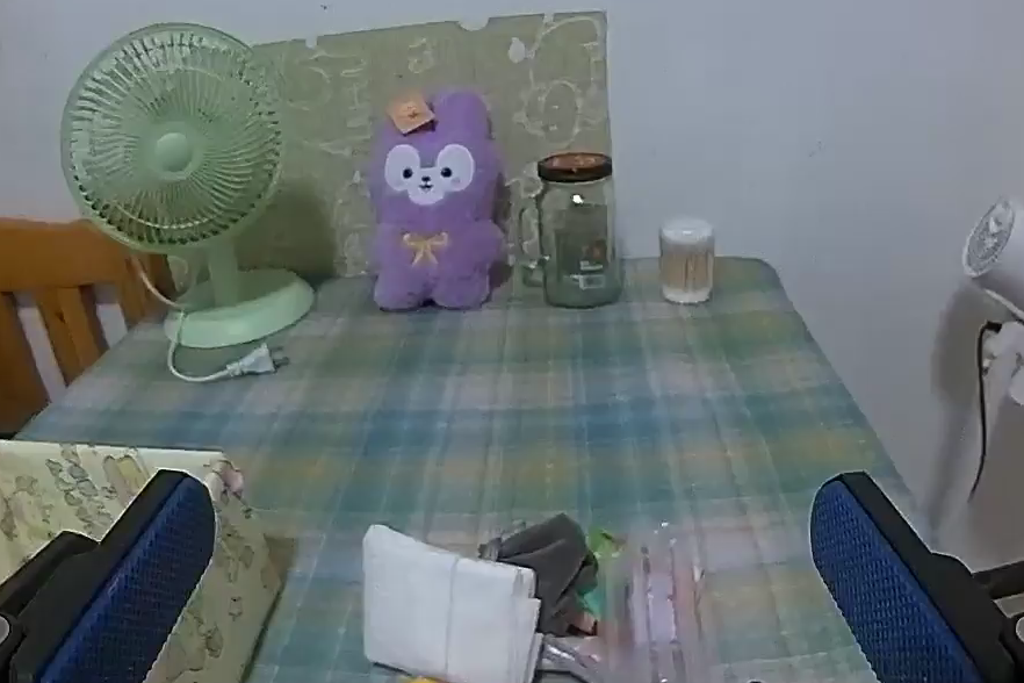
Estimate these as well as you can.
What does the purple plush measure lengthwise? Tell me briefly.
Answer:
Best guess, 213 millimetres.
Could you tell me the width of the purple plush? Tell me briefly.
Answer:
Approximately 125 millimetres.
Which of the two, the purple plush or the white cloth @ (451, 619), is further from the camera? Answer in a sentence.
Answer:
The purple plush sits farther back.
